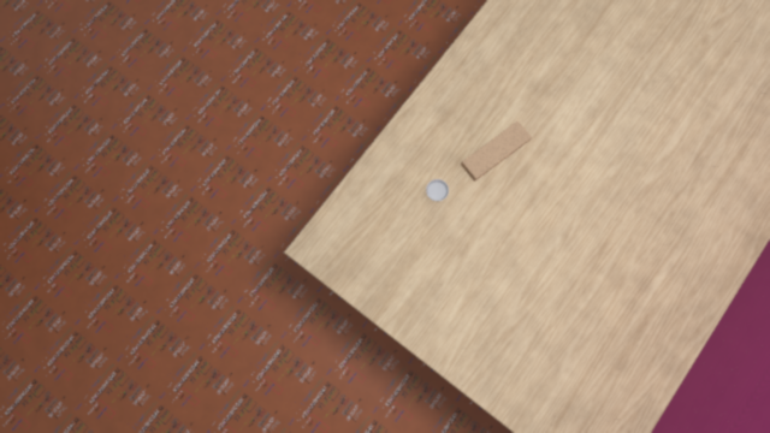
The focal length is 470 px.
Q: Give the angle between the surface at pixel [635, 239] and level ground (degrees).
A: Approx. 0°.
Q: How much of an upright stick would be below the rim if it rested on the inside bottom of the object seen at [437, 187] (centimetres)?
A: Approx. 1 centimeter.
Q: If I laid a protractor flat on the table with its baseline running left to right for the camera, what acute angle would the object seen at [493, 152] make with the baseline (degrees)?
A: Approx. 37°.
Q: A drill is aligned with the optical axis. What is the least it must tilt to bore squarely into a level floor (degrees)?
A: Approx. 11°.
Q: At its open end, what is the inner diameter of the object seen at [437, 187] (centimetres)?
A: Approx. 5 centimeters.
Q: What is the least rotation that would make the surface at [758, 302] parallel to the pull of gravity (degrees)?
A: Approx. 0°.
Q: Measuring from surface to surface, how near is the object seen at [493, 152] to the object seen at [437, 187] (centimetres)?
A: Approx. 6 centimeters.
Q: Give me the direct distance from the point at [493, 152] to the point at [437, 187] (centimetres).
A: Approx. 15 centimeters.
